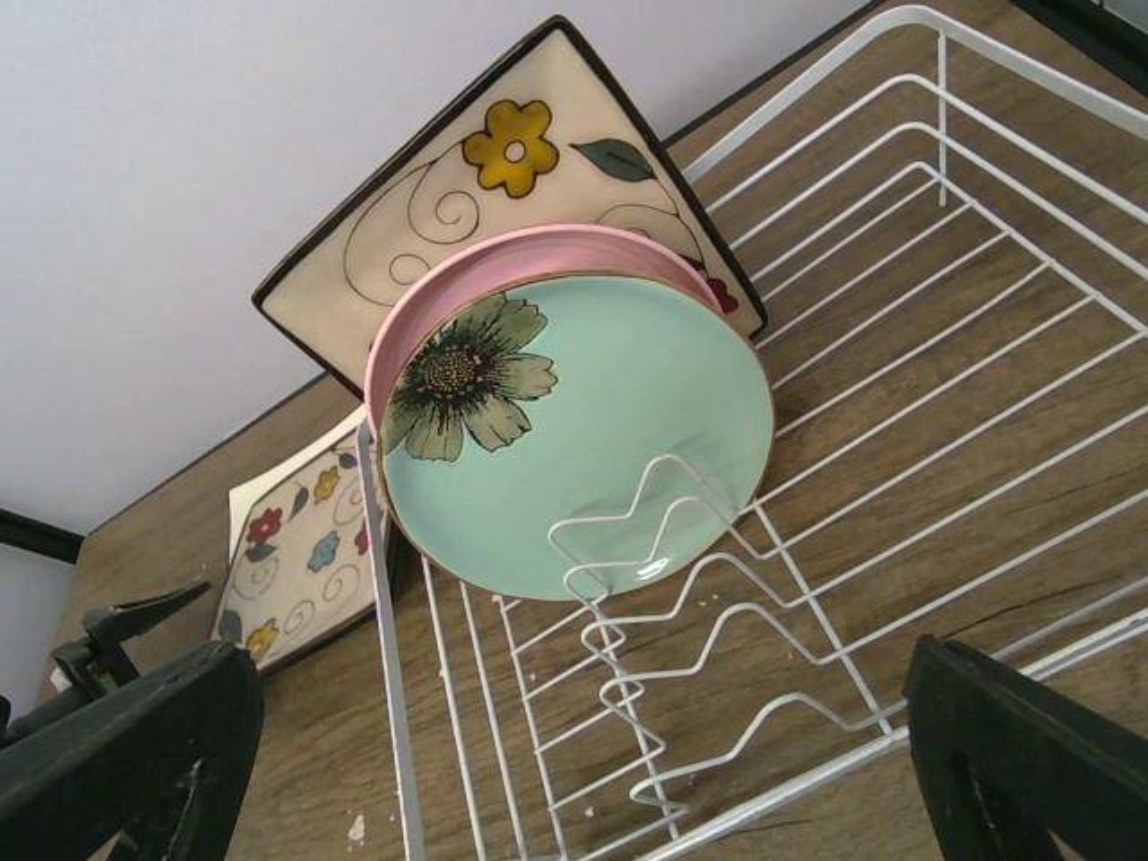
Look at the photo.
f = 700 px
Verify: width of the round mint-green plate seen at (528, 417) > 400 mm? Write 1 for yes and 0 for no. 0
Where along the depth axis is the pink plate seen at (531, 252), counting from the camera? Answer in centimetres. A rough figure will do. 32
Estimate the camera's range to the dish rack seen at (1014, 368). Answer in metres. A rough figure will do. 0.36
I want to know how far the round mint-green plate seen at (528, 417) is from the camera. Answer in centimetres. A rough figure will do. 35
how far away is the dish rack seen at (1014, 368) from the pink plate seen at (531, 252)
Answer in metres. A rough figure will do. 0.26
